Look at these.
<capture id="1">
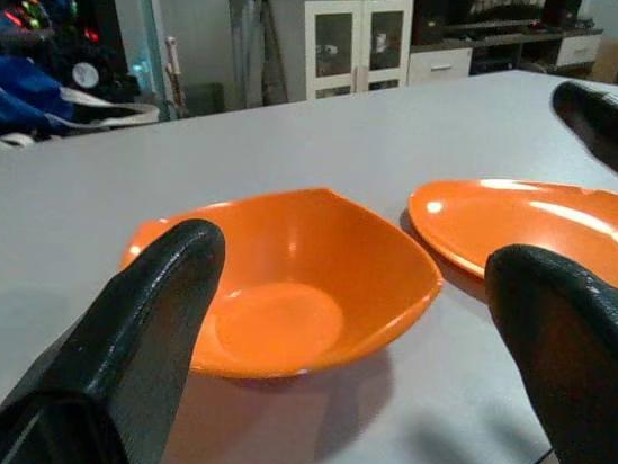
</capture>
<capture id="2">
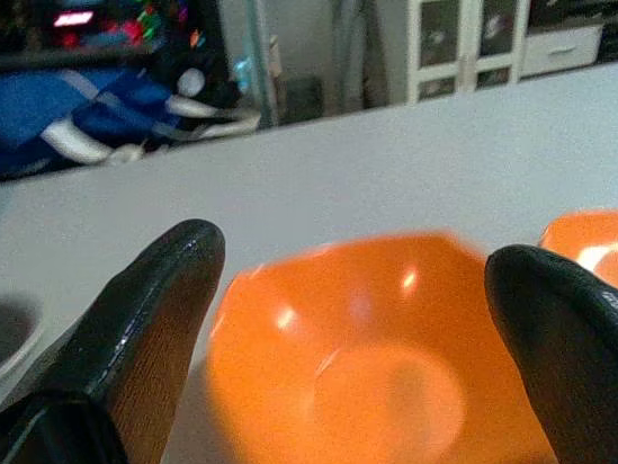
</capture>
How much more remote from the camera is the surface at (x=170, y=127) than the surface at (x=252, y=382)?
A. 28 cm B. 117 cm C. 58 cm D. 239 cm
C
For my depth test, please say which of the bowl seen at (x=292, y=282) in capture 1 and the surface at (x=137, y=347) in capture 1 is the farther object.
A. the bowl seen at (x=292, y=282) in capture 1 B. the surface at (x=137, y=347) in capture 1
A
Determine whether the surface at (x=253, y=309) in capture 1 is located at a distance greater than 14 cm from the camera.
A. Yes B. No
A
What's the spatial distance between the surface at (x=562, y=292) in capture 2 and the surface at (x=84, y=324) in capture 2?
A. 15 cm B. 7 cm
B
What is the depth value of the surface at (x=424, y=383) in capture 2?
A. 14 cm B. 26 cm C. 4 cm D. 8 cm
B
